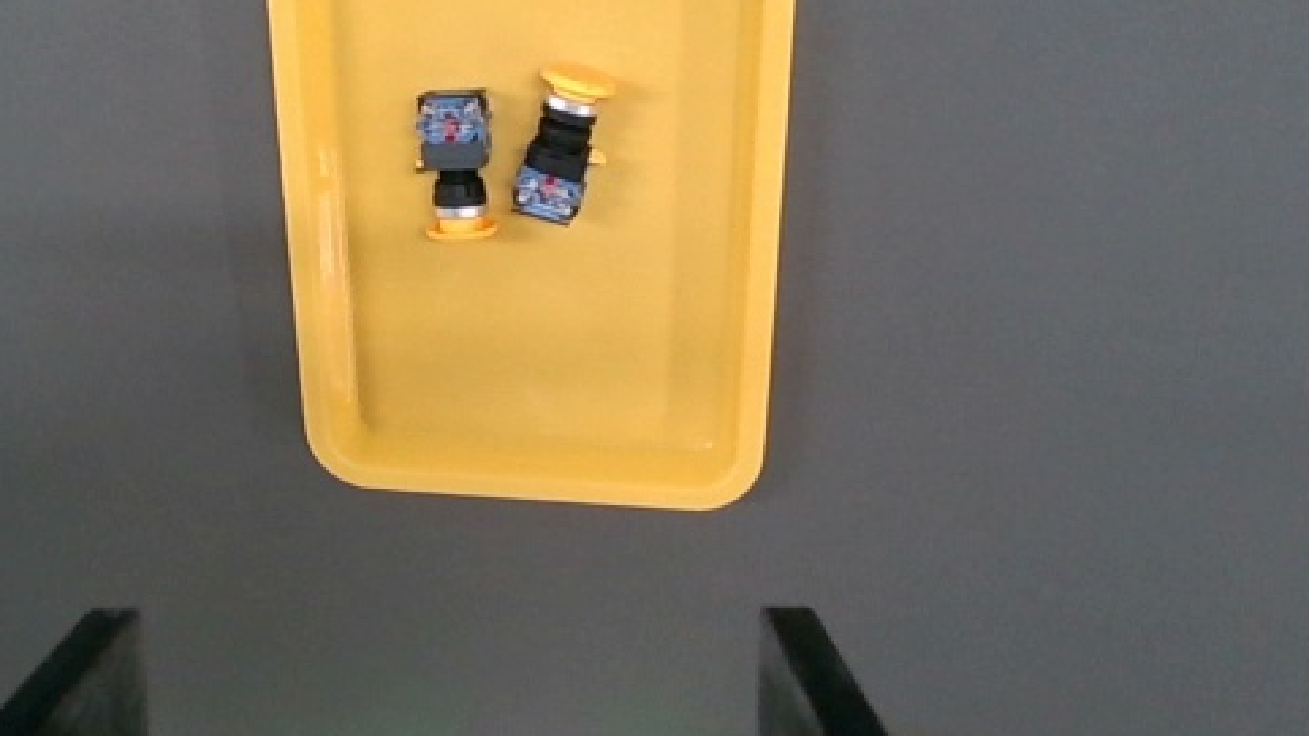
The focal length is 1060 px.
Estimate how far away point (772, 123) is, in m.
0.53
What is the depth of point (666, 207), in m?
0.58
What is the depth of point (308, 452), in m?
0.67
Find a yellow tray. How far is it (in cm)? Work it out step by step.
Position in the image: (587, 359)
Opposite edges: (286, 200), (780, 200)
Size in pixels = 780 - 286 = 494 px
Physical size ≈ 26.6 cm
Depth = focal length × physical size / size in pixels = 1060 × 26.6 / 494 = 57.1 cm
